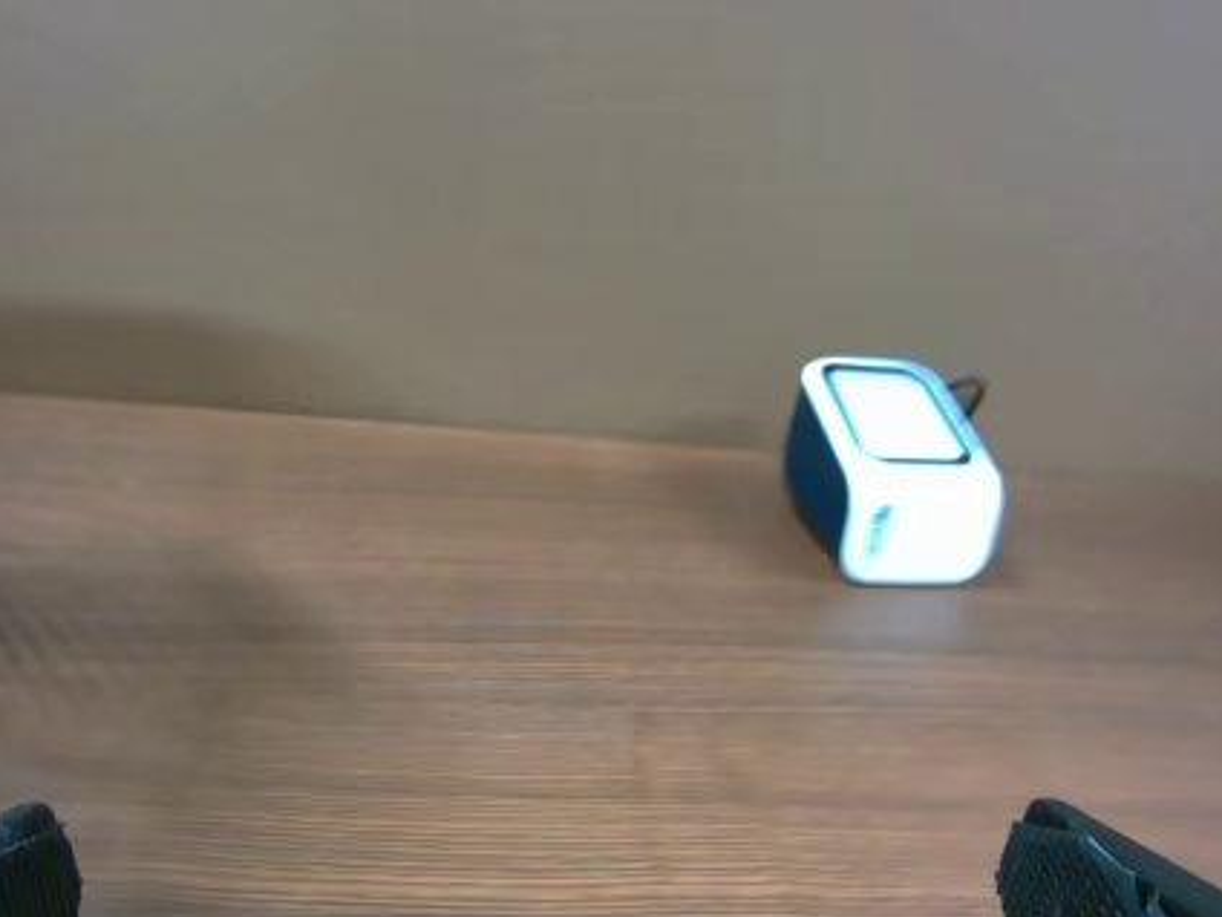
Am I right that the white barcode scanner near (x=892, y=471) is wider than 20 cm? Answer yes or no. No
